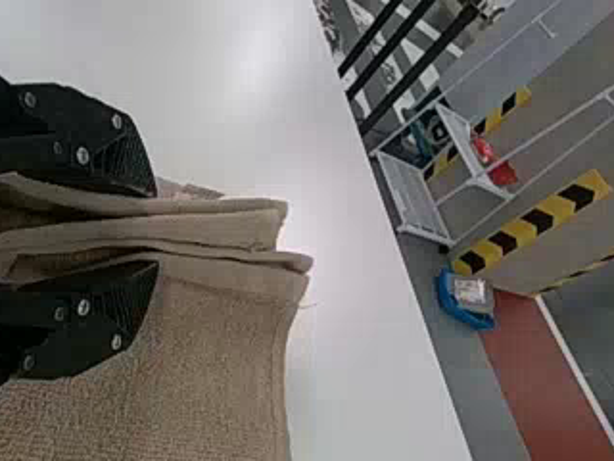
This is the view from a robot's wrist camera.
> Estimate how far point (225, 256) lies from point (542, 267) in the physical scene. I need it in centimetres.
251
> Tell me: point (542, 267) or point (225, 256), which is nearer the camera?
point (225, 256)
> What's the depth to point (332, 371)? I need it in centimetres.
31
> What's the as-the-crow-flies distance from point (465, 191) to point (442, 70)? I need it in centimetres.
226
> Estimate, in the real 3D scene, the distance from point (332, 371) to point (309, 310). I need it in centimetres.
5
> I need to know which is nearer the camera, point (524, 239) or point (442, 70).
point (524, 239)
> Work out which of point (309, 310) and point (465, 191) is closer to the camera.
point (309, 310)
